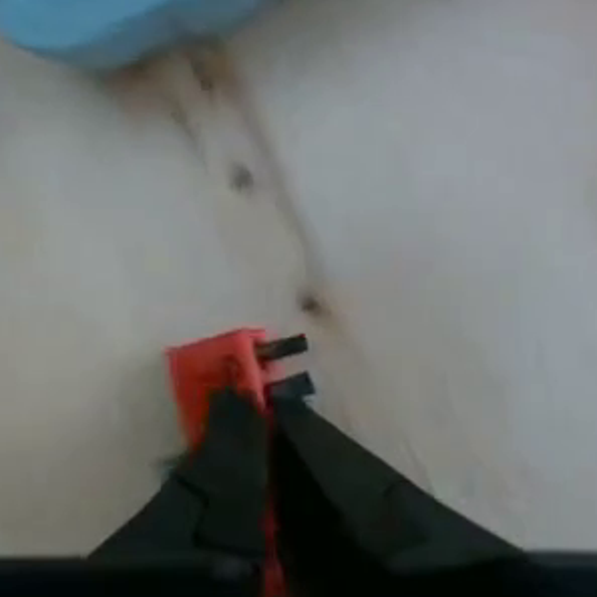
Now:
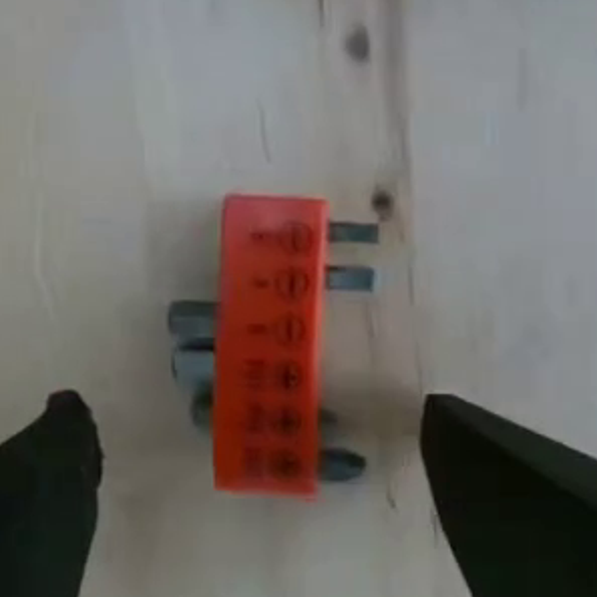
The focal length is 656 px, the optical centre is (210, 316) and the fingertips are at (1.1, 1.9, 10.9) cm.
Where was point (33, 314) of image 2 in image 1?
[31, 494]
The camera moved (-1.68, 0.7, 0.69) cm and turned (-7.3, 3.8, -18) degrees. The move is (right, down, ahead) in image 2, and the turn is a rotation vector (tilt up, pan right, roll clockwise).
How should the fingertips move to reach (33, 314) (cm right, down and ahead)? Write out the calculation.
Same point in image 1: (31, 494)
Lens distortion: small
Corrected for the turn = (31, 494) rotated by (7.3, -3.8, 18) degrees = (-46, 341)
Disparity in x = -46 - 33 = -79 px
Pixels from centre = -46 - 210 = -256 px
Depth = (focal length * move right - pixels from centre * move ahead) / disparity = (656 * (-1.68) - (-256) * 0.69) / (-79) = (-1102.08 - (-176.64)) / (-79) = -925.44 / (-79) = 11.7 cm
Right of the camera = (x - centre x) * depth / focal length = (33 - 210) * 11.7 / 656 = -3.2 cm
Down from the camera = (y - centre y) * depth / focal length = (314 - 316) * 11.7 / 656 = 0.0 cm
From the fingertips = (right, down, depth) - fingertips = (-3.2, 0.0, 11.7) - (1.1, 1.9, 10.9) = (-4.3, -1.9, 0.8) cm
If I closed now, would that point be between the fingertips? maybe
